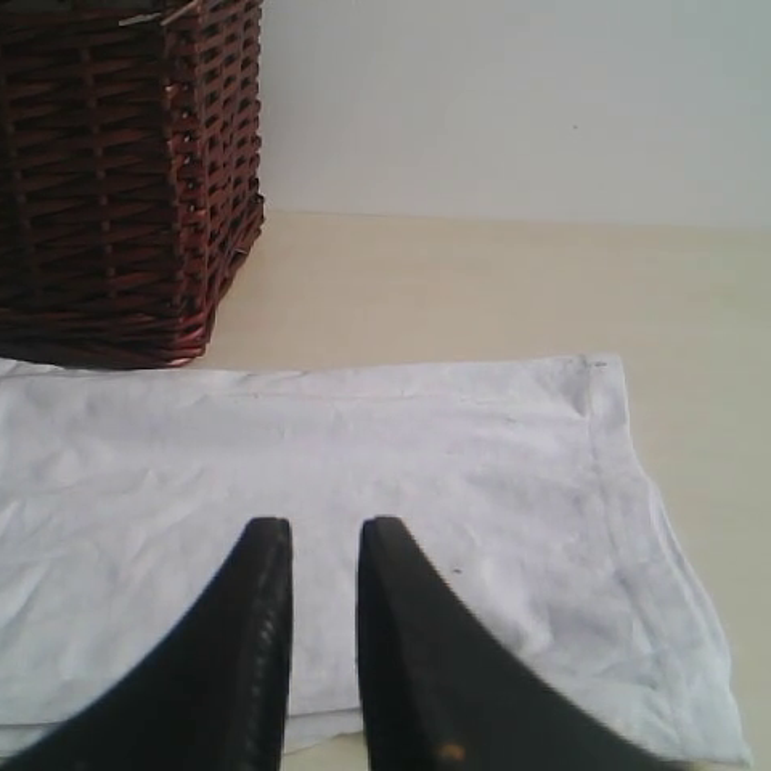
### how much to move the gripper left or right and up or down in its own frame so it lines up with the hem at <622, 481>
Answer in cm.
15.0 cm right; 12.2 cm down

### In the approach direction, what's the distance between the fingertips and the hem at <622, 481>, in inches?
9.5 in

